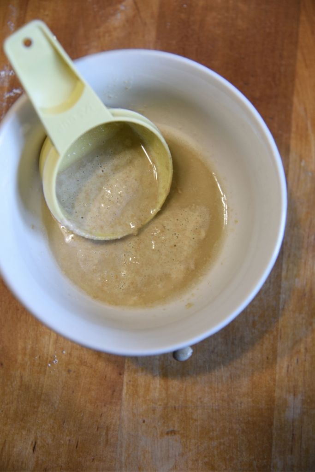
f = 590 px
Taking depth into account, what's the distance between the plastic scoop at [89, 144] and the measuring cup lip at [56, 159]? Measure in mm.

~42 millimetres.

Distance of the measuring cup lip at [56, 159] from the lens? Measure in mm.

~317 millimetres.

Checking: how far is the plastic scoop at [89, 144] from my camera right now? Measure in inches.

~14.0 inches.

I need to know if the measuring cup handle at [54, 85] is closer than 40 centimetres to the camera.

Yes.

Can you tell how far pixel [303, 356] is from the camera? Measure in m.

~0.356 metres.

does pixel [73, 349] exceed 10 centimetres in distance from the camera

Yes.

